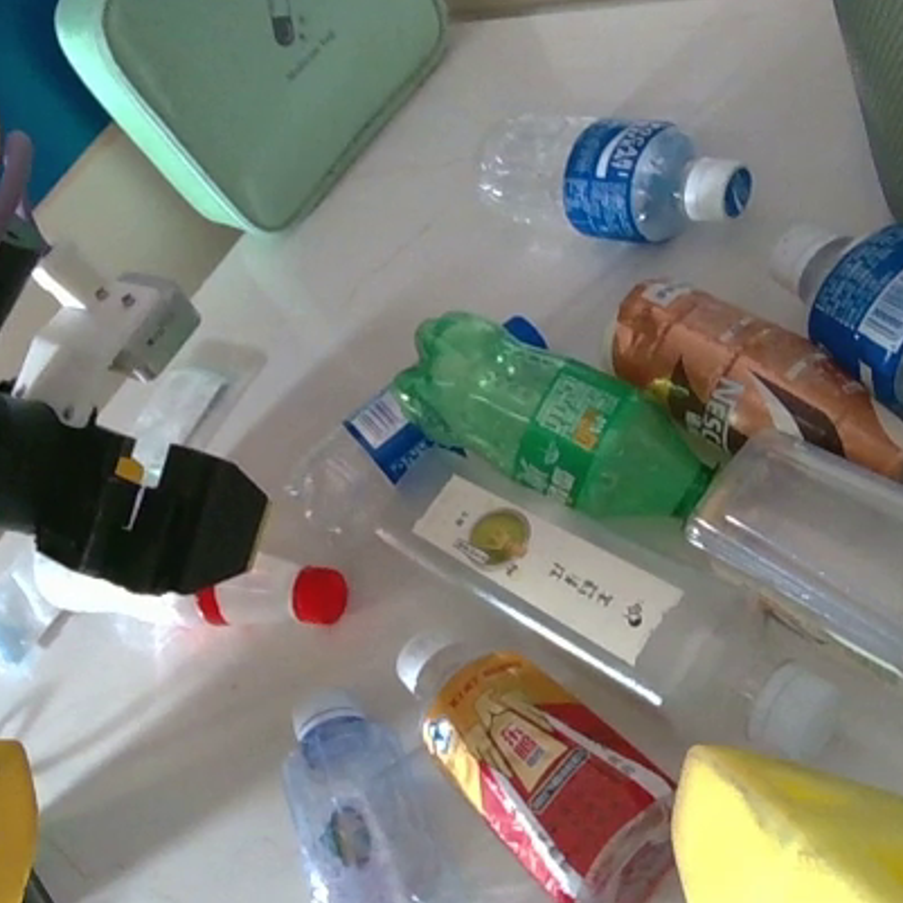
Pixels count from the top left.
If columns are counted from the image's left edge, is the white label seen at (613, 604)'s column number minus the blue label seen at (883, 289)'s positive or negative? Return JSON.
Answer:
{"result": "negative"}
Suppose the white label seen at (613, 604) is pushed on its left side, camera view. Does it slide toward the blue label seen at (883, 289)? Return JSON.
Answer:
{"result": "yes"}
